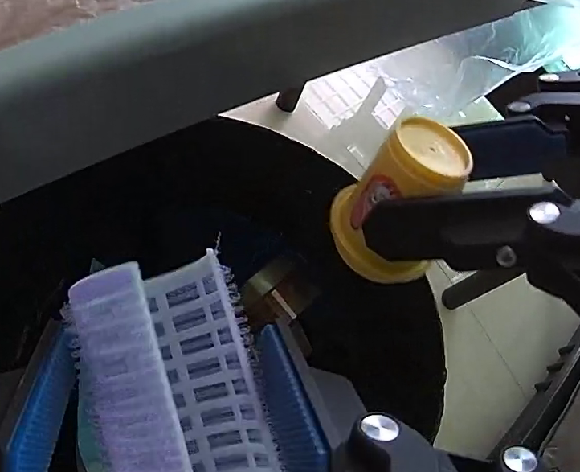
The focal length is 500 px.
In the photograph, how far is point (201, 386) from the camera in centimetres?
9.5

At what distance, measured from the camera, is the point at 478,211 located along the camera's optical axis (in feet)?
0.34

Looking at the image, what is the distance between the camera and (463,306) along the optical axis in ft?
3.24

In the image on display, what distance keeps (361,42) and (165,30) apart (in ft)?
0.23

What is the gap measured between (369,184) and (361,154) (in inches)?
41.13

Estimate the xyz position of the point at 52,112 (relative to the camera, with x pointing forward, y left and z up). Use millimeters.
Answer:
(87, 46, 25)

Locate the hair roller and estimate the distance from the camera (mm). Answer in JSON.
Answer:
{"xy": [169, 400], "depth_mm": 91}

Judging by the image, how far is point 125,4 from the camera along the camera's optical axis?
11.1 cm

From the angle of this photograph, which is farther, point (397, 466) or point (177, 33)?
point (177, 33)

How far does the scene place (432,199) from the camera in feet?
0.35

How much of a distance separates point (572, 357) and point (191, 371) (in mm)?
955

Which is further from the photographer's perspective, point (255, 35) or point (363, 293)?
point (363, 293)

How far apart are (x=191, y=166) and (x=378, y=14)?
0.14 meters

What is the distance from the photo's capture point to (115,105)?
0.320 feet

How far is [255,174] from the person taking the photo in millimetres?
252

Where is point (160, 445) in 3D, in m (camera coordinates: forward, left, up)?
(0.090, 0.024, -0.042)

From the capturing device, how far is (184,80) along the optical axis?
10.5 centimetres

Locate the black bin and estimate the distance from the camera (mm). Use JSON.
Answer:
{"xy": [394, 337], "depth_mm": 244}

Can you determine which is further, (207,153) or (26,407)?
(207,153)
